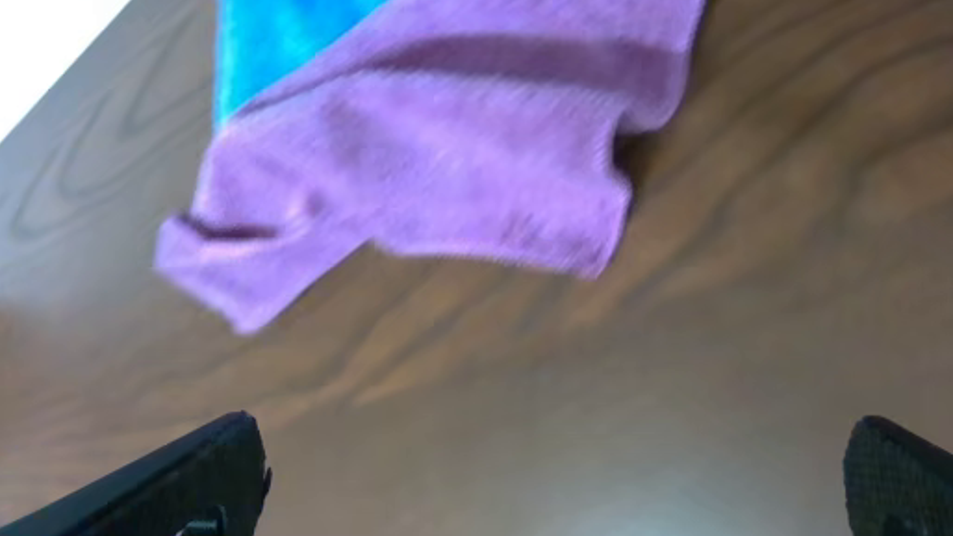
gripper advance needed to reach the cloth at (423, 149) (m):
0.163
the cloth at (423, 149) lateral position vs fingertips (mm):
left by 51
